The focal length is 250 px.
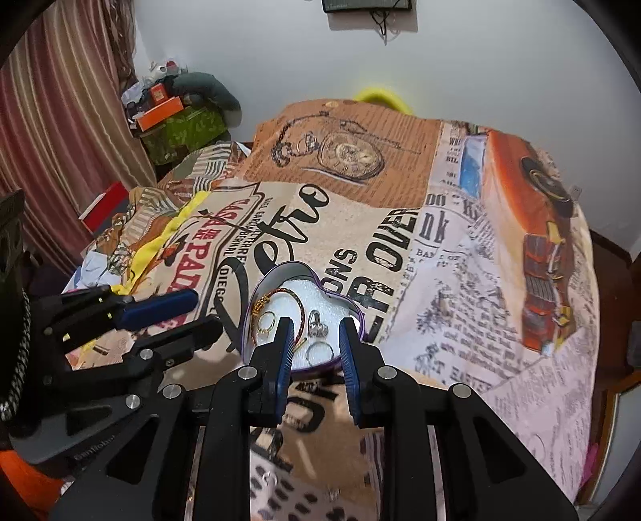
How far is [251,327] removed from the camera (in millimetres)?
204

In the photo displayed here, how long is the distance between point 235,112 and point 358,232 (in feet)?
5.122

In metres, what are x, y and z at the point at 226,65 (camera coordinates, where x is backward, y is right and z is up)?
(-1.078, -0.521, 1.223)

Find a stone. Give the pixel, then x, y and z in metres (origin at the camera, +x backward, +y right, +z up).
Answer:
[318,327], at (-0.192, 0.005, -0.049)

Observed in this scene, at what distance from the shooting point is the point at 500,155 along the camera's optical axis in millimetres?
378

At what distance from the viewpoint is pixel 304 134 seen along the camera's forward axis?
0.453 meters

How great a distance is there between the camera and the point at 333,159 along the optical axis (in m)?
0.433

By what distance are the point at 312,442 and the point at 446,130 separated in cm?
65.5

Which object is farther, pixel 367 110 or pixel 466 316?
pixel 367 110

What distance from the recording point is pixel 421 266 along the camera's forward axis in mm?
243

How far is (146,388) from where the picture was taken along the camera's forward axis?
0.254 feet

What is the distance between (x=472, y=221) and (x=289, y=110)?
480 millimetres

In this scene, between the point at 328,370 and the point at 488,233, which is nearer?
the point at 328,370

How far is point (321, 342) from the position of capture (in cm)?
18.4

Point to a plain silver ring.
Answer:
(319, 353)

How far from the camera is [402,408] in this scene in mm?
59

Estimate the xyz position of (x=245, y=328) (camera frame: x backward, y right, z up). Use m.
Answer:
(-0.201, -0.056, -0.054)

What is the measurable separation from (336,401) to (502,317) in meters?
0.186

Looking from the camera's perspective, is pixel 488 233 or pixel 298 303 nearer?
pixel 298 303
